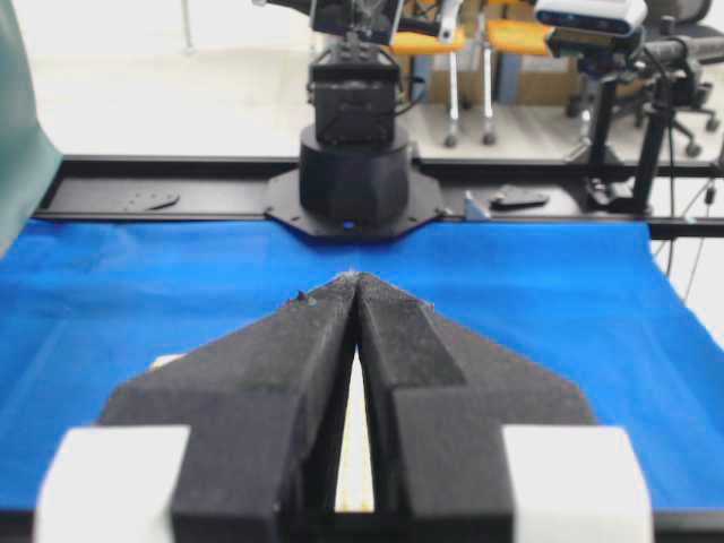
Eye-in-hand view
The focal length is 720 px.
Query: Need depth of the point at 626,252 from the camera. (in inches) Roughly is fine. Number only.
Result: 29
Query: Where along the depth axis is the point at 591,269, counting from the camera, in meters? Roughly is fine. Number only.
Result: 0.72
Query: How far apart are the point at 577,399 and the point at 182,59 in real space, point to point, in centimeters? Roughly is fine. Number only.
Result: 445
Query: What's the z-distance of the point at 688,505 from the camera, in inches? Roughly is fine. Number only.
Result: 3
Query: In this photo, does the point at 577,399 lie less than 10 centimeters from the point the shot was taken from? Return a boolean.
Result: True
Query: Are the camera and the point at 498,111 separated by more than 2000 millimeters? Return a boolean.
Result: True
